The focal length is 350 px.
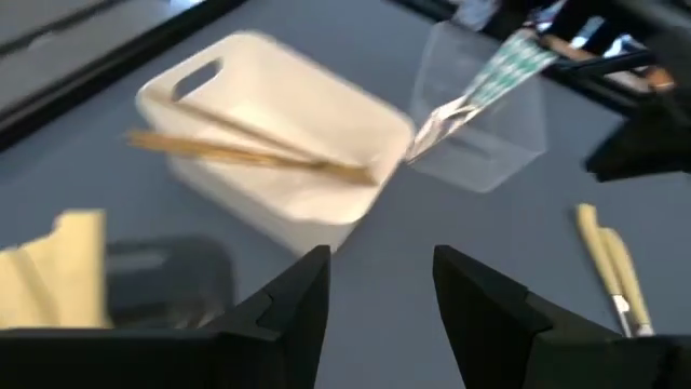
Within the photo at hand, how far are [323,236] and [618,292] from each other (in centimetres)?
32.5

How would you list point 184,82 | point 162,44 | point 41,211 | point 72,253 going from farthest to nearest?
point 162,44
point 184,82
point 41,211
point 72,253

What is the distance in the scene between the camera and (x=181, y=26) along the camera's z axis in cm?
41.5

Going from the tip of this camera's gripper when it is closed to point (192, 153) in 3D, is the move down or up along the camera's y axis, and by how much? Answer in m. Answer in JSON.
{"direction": "up", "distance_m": 0.052}

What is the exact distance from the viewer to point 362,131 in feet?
1.129

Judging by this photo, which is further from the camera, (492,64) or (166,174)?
(492,64)

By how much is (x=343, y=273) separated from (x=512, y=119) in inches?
11.76

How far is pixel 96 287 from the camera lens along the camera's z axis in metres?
0.171

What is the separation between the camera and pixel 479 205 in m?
0.390

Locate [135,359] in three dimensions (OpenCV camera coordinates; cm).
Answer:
(-2.2, 1.7, 3.6)

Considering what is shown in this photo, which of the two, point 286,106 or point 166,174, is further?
point 286,106

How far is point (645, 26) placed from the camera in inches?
29.71

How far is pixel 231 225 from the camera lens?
0.304 m

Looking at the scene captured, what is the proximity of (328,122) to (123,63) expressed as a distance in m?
0.225

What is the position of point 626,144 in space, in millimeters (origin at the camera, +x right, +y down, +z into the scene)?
(230, -45, 287)

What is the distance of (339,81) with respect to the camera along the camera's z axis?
32.2 cm

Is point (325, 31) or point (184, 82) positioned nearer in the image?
point (184, 82)

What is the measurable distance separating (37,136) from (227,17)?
0.274m

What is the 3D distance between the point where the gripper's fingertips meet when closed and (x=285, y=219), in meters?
0.167

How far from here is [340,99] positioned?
13.11 inches

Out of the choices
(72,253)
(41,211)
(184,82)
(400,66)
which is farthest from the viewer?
(400,66)

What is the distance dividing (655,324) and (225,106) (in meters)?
0.500

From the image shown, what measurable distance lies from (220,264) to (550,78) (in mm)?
605

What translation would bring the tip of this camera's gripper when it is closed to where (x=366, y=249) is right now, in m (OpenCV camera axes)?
(0.006, 0.028, 0.215)

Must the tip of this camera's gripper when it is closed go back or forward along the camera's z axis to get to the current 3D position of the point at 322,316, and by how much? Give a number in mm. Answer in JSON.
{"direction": "back", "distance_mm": 22}

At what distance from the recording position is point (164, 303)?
0.840ft

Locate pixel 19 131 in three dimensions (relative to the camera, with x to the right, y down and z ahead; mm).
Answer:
(-282, -57, 297)
